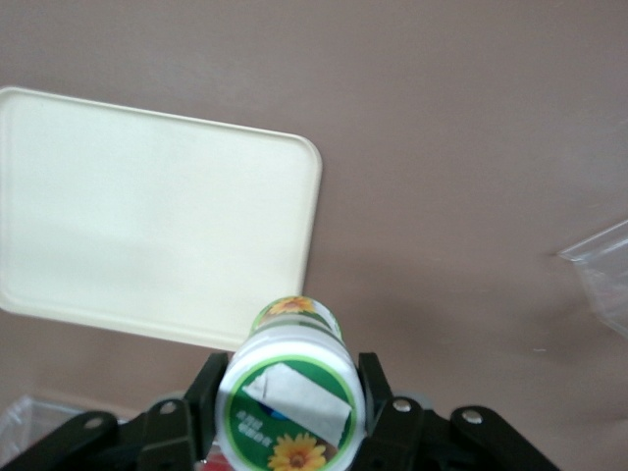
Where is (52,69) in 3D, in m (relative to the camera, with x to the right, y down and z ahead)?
(-0.298, -0.187, 0.420)

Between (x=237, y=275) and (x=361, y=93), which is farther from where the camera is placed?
(x=237, y=275)

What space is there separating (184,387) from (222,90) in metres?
0.369

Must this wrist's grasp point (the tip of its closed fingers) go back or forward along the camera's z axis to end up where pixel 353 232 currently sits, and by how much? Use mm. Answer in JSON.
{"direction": "forward", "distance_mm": 288}

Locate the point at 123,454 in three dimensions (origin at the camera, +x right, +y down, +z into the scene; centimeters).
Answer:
(-4.9, 5.5, 9.4)

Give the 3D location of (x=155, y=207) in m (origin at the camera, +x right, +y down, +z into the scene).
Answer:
(-0.192, -0.034, 0.443)

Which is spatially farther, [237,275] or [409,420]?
[237,275]

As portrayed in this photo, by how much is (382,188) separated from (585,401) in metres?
0.376

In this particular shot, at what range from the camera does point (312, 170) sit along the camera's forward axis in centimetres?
42.9

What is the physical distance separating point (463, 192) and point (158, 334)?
0.407 metres

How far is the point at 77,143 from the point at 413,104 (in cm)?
38.6

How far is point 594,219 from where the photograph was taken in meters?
0.432

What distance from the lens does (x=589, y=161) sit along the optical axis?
42.1 centimetres

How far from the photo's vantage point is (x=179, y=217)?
0.444m

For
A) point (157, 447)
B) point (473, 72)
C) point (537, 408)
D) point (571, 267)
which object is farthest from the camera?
point (537, 408)

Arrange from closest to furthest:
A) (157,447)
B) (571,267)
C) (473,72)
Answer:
(157,447), (473,72), (571,267)

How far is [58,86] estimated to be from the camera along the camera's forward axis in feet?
1.388

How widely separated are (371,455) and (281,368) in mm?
55

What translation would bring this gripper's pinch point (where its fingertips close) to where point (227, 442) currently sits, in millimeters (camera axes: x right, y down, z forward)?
(-21, 17, -27)

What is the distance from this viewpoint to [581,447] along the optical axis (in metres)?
0.485

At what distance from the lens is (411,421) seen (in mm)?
98

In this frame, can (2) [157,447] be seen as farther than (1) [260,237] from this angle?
No

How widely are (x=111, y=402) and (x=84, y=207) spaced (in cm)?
25.9

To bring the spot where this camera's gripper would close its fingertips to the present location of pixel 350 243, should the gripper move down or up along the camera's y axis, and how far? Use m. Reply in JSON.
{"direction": "up", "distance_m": 0.044}

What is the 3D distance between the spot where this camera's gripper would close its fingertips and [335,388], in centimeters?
3.1

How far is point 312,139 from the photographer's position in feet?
1.396

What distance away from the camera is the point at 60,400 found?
0.495 meters
